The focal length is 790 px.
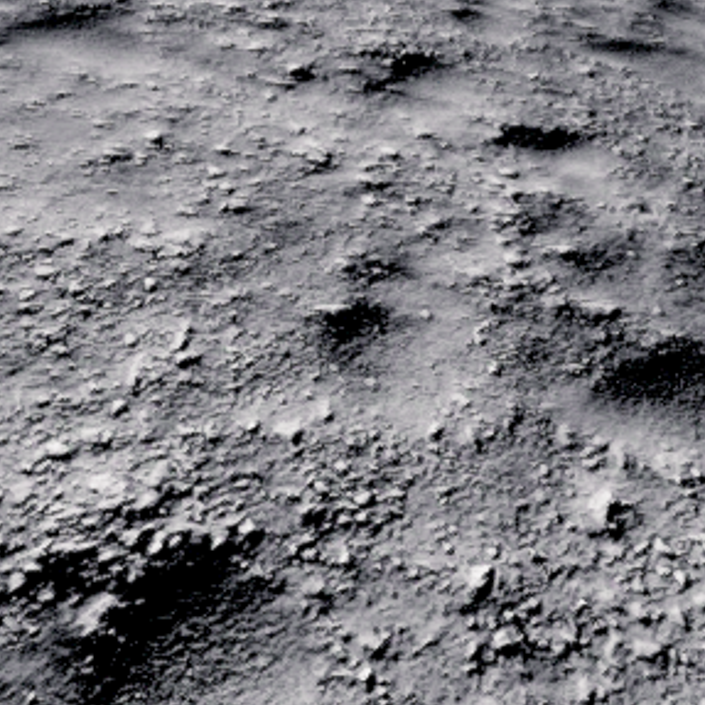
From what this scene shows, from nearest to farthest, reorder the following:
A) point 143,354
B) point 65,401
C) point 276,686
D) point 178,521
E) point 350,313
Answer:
point 276,686 → point 178,521 → point 65,401 → point 143,354 → point 350,313

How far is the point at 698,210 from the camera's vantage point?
4444 mm

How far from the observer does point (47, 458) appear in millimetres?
2288

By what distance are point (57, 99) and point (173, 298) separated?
167 centimetres

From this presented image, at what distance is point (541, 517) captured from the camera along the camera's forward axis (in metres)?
2.58

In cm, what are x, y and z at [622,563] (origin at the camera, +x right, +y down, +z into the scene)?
(81, 64, 253)

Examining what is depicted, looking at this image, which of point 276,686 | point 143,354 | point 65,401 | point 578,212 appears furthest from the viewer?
point 578,212

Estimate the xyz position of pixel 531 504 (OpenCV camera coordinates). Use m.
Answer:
(0.56, 0.48, 2.61)

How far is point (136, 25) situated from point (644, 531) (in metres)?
4.10

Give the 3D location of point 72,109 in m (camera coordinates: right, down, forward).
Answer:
(-1.43, -1.24, 3.82)

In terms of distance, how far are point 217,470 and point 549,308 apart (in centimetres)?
170

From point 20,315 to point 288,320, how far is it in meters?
0.97

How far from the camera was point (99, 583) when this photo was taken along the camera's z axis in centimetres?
205

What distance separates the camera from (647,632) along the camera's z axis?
2.37 m

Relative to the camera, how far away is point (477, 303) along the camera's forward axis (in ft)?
10.9

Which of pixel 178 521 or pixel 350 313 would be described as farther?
pixel 350 313

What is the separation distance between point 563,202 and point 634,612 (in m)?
2.34

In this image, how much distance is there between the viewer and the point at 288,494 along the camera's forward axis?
2.40 m

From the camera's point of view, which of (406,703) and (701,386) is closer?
(406,703)

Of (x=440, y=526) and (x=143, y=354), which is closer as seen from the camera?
(x=440, y=526)

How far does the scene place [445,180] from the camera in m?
4.05

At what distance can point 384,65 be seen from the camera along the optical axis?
16.5ft

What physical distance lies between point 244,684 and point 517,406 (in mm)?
1430
